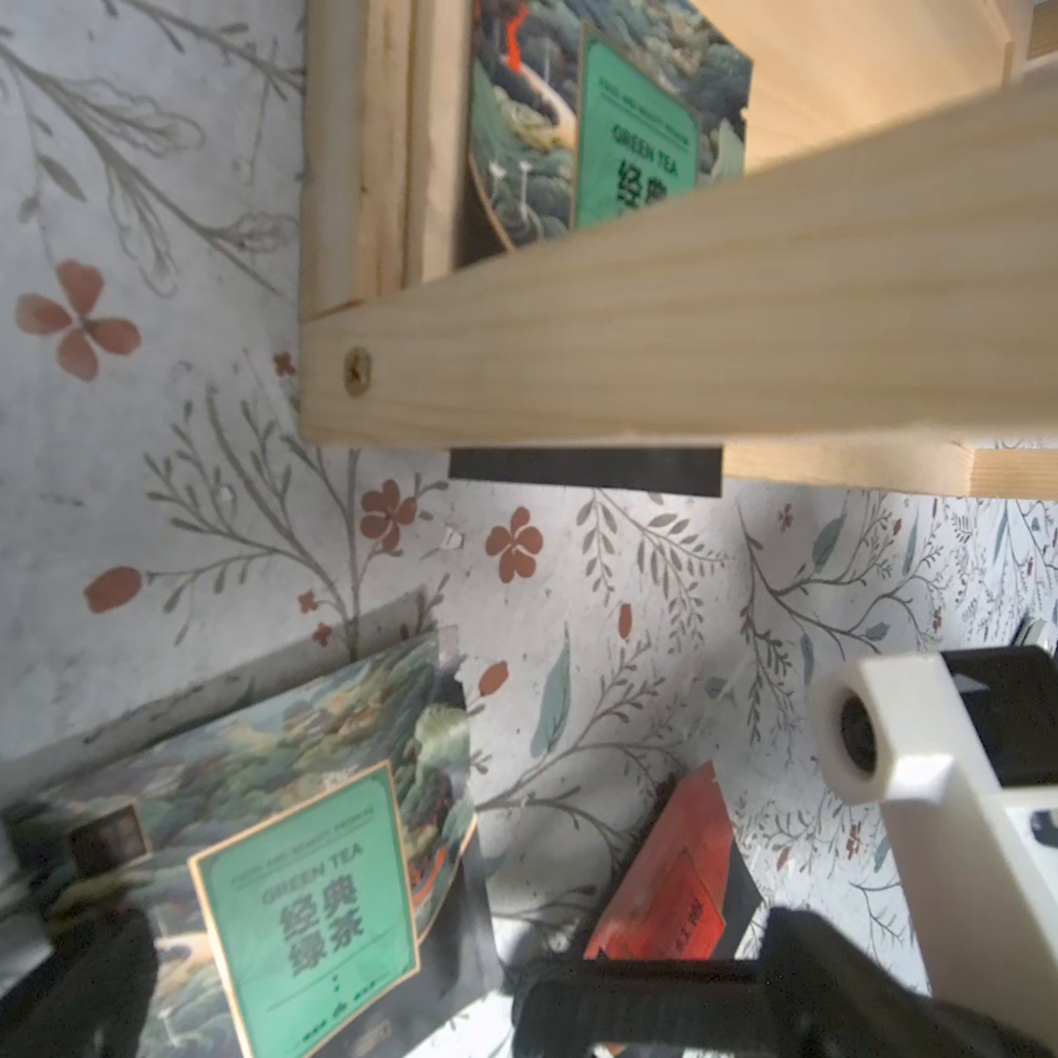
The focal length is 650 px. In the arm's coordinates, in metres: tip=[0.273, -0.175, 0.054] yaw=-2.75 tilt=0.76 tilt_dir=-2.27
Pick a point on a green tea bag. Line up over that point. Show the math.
Green tea bag: at (315, 900)
Spot straight below the gripper: (319, 833)
Offset right in the picture: about -0.001 m
Offset up in the picture: about -0.014 m
Picture right, in the arm's axes = (cos(yaw), sin(yaw)) = (cos(-2.75), sin(-2.75)) = (-0.924, -0.382)
Picture up, in the arm's axes = (-sin(yaw), cos(yaw)) = (0.382, -0.924)
Move = offset right * picture right + offset up * picture up = -0.001 * (-0.924, -0.382) + (-0.014) * (0.382, -0.924) = (-0.004, 0.013) m
Goal = tip + move = (0.273, -0.175) + (-0.004, 0.013) = (0.269, -0.162) m
Length of the move = sqrt((-0.004)^2 + 0.013^2) = 0.014 m
Lined up before moving (within 0.02 m)? 0.014 < 0.02, so yes
